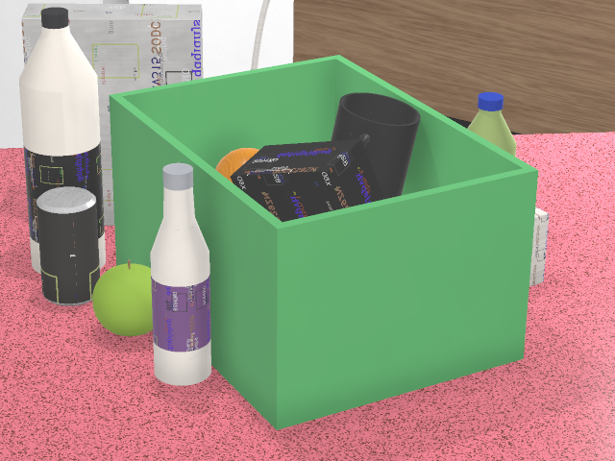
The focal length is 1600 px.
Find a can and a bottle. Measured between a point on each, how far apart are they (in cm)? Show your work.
Can: pixel (68, 245), depth ≈ 177.7 cm
Bottle: pixel (60, 122), depth ≈ 179.2 cm
Gap across the image ≈ 13.8 cm
Depth gap = 179.2 - 177.7 = 1.5 cm
Total distance = sqrt(gap across the image^2 + depth gap^2) = sqrt(13.8^2 + 1.5^2) = 13.9 cm
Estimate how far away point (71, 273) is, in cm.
179.2
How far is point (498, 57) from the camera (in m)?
4.72
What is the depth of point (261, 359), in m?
1.58
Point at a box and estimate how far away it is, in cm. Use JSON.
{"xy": [308, 178], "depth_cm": 164.9}
